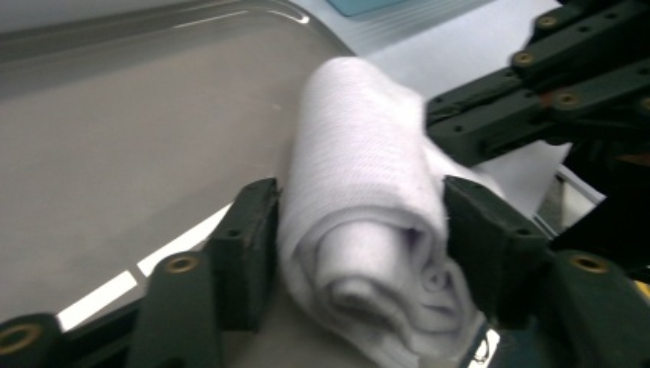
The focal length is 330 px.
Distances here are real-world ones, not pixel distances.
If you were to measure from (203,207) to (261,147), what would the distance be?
1.33 inches

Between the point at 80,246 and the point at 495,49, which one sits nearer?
the point at 80,246

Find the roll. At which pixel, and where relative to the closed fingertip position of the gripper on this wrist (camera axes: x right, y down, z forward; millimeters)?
(361,230), offset (-1, 3, -36)

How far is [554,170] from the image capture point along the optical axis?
0.203 m

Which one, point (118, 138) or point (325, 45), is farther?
point (325, 45)

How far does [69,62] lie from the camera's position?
11.7cm

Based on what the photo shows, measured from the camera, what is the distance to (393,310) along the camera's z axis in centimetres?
8.0

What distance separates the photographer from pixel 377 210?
0.257 ft

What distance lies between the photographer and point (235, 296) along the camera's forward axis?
0.234 ft

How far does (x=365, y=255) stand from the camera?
76mm

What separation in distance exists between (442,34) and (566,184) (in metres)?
1.374

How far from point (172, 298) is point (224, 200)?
59 millimetres

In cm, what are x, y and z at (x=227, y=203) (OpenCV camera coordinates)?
(-3.3, 0.6, 11.3)

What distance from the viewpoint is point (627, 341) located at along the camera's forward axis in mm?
49

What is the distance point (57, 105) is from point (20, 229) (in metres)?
0.043

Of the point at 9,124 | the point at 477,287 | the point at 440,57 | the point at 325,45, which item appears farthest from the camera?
the point at 440,57

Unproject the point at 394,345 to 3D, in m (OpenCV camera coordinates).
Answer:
(0.018, 0.042, 0.087)

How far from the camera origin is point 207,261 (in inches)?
2.62
